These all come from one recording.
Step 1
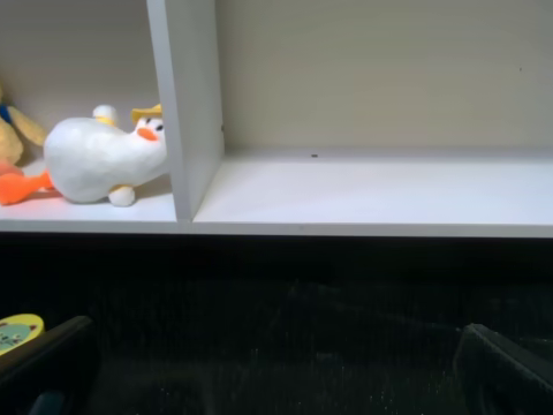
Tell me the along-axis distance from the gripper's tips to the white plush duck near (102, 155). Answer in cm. Approx. 23.5 cm.
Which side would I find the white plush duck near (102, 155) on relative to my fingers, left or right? That's left.
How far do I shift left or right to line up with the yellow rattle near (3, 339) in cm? Roughly 22.0 cm to the left for the yellow rattle near (3, 339).
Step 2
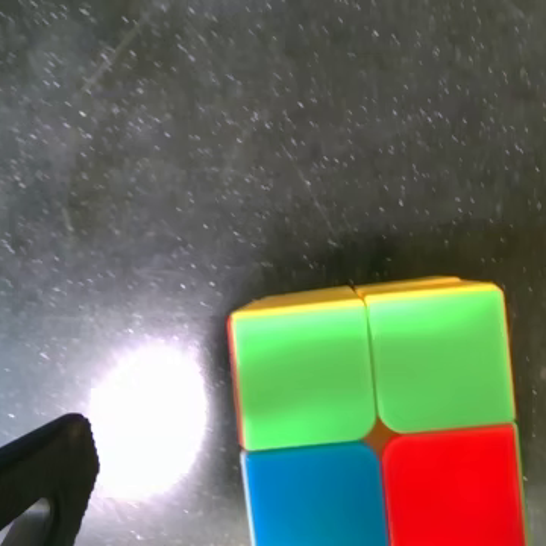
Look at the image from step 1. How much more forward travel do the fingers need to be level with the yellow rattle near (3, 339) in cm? The yellow rattle near (3, 339) is 13.6 cm ahead.
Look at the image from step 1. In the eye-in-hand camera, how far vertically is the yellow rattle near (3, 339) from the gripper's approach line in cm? About 15.6 cm down.
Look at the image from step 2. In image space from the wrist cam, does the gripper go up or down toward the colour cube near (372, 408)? Go up.
